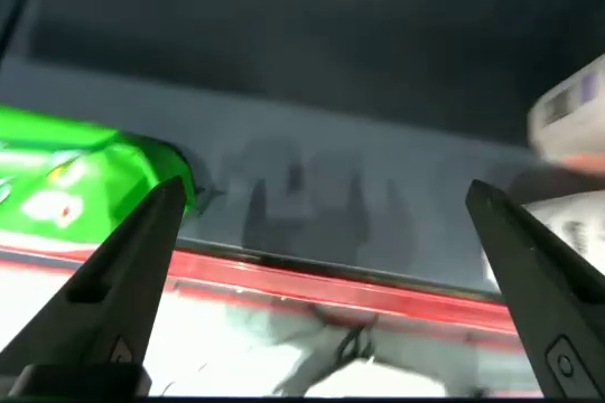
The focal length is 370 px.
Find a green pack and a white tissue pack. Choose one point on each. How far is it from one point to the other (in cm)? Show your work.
Green pack: pixel (34, 184), depth ≈ 19.0 cm
White tissue pack: pixel (604, 224), depth ≈ 19.5 cm
Difference in the image plane ≈ 30.0 cm
Depth difference = 19.5 − 19.0 = 0.5 cm
Total distance = √(difference in the image plane² + depth difference²) = √(30.0² + 0.5²) = 30.0 cm
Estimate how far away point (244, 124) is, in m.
0.314
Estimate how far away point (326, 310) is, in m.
0.298
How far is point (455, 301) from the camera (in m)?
0.290
